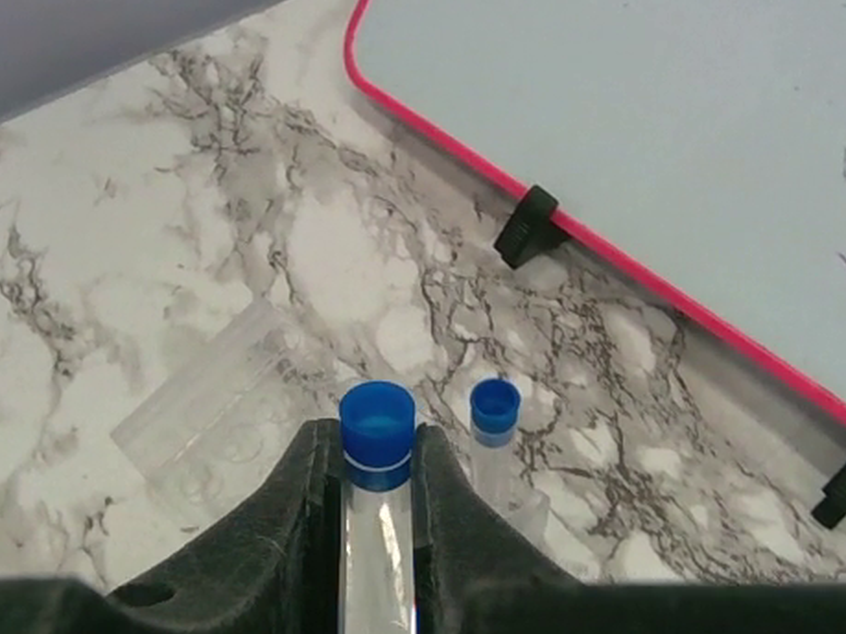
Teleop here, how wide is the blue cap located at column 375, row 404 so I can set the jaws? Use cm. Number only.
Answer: 1.2
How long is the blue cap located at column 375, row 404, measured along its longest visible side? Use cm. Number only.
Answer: 1.8
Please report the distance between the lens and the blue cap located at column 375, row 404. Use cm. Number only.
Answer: 13.3
